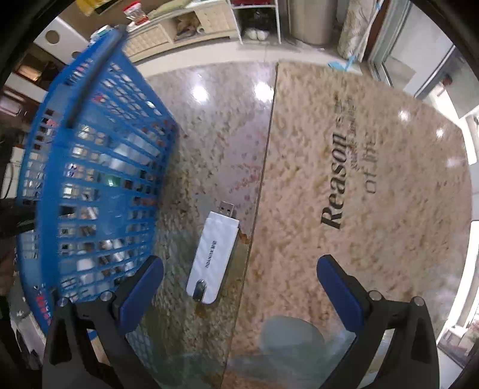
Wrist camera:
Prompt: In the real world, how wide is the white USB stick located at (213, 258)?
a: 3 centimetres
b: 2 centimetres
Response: a

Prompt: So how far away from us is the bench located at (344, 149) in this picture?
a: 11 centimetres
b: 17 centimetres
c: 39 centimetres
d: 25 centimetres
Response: b

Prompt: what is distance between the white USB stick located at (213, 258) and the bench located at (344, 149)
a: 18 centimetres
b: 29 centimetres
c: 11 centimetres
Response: a

